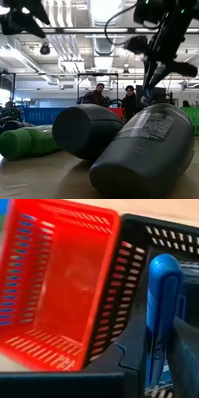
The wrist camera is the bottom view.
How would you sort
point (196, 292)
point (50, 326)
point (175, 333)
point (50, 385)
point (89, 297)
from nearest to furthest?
point (50, 385)
point (175, 333)
point (196, 292)
point (89, 297)
point (50, 326)

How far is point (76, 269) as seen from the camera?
0.823 feet

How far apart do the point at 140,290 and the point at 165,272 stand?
0.488 ft

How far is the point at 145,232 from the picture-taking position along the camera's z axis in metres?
0.176

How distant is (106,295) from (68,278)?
86mm

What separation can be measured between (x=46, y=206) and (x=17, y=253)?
2.22 inches

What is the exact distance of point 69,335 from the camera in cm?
25.9

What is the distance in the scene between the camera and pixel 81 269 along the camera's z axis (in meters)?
0.248

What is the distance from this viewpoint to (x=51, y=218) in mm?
243

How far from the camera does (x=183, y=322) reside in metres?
0.089

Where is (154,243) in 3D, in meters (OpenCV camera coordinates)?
(0.052, -0.051, 0.197)

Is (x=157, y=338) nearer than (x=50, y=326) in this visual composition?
Yes

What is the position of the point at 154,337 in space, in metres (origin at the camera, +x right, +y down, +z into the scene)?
(0.023, 0.016, 0.087)

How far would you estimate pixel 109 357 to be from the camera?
6.6 cm

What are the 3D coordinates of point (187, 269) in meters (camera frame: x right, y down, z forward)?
(0.074, -0.025, 0.175)

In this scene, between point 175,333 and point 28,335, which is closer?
point 175,333

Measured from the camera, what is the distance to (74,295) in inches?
9.98

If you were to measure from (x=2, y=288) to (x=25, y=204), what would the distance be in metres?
0.085

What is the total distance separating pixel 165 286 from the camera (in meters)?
0.069

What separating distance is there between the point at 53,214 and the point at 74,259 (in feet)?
0.166

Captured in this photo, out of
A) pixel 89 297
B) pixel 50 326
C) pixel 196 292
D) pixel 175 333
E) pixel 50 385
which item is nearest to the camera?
pixel 50 385

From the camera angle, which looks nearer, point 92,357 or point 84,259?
point 92,357

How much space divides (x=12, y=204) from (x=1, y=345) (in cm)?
13.4
